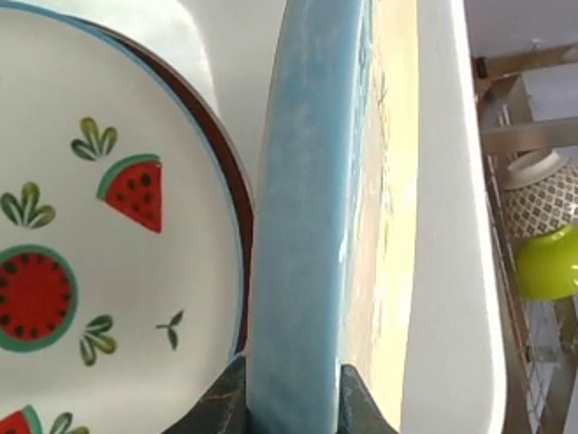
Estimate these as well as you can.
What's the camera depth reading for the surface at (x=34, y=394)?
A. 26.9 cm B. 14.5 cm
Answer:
A.
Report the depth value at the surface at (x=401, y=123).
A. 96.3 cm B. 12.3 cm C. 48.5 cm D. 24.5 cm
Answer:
D.
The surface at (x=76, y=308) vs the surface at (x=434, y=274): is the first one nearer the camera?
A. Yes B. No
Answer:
A.
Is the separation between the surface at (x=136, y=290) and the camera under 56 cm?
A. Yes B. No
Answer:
A.
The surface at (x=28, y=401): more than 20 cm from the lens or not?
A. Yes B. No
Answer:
A.
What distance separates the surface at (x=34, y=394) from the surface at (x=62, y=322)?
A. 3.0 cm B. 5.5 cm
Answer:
A.
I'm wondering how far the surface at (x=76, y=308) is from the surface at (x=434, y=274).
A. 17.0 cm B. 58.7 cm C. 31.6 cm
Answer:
A.
